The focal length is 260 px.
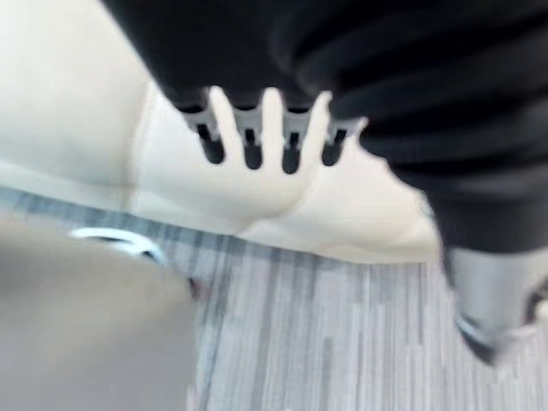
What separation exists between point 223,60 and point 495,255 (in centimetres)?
8.9

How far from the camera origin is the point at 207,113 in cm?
11.1

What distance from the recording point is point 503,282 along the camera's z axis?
79 millimetres

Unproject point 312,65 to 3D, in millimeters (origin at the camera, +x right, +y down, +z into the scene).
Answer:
(7, -34, 60)

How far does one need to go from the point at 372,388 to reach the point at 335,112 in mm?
982

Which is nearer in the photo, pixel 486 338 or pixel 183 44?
pixel 183 44

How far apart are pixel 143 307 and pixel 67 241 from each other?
0.074 m

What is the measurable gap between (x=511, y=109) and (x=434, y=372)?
114.5cm

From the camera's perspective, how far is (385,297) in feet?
2.886

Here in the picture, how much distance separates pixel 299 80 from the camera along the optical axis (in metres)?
0.070

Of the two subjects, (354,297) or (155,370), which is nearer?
(155,370)

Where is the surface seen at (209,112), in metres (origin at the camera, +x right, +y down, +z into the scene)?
(-0.031, -0.044, 0.112)

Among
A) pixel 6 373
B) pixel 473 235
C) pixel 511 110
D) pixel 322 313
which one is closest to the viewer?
pixel 511 110

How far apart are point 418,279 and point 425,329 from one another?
17.2 centimetres

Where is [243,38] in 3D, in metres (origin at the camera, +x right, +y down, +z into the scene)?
(-0.009, -0.041, 0.060)

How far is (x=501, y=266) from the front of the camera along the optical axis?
7.3cm

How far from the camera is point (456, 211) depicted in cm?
6.2

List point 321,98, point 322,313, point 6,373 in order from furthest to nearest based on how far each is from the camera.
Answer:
point 322,313 > point 321,98 > point 6,373

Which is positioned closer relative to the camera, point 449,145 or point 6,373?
point 449,145

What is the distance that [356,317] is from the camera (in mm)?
831

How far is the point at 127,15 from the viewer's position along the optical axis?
0.055 meters

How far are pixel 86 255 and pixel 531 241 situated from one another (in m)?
0.207

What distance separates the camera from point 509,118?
4.5cm
